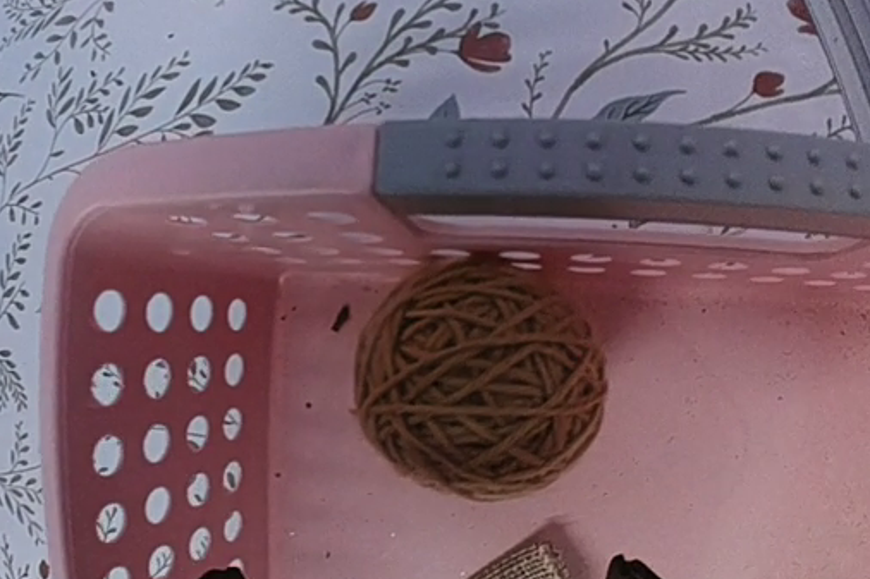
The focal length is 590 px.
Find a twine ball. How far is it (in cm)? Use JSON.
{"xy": [482, 380], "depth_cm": 10.2}
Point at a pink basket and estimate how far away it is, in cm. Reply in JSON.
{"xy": [172, 440], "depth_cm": 12.5}
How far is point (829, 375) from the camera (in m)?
0.133
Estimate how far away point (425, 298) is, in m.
0.113
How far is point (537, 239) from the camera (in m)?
0.102
